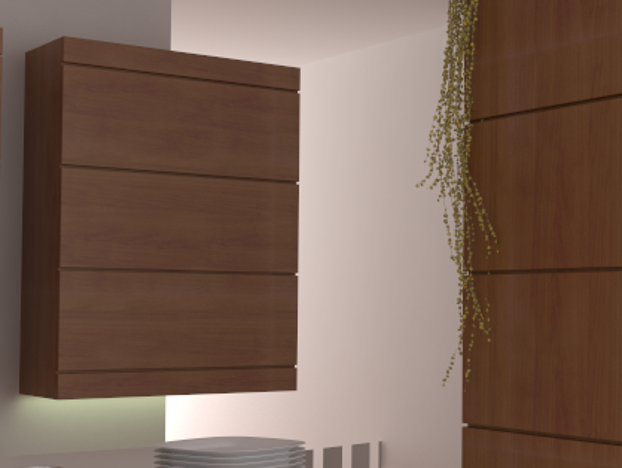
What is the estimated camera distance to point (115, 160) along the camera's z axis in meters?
4.60

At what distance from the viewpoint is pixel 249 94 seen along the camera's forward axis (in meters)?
4.87

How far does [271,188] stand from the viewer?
193 inches

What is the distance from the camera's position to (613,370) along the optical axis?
2970mm

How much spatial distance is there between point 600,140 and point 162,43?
8.07ft

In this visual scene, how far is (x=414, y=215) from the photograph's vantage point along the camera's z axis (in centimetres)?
665

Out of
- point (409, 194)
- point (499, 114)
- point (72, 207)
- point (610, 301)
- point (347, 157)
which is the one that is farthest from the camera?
point (347, 157)

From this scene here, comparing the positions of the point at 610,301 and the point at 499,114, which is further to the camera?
the point at 499,114

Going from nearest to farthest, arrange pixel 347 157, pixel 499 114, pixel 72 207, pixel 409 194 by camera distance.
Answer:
1. pixel 499 114
2. pixel 72 207
3. pixel 409 194
4. pixel 347 157

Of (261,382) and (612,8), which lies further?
(261,382)

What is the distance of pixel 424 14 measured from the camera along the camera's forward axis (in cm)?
626

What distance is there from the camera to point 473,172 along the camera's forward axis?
3454mm

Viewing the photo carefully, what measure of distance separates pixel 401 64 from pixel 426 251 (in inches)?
39.1

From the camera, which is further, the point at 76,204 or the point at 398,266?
the point at 398,266

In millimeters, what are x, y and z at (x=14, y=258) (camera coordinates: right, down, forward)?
(-1028, 88, 4792)

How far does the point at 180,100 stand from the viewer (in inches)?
186

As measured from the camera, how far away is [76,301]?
4.51 meters

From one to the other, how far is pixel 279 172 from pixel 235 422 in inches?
141

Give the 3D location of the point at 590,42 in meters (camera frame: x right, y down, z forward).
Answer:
(0.66, -0.45, 3.09)

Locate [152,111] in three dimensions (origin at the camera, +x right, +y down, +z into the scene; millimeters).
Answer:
(-539, -423, 4677)

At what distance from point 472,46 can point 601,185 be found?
23.2 inches

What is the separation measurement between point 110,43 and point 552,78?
191 centimetres

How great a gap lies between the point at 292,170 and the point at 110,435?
46.2 inches
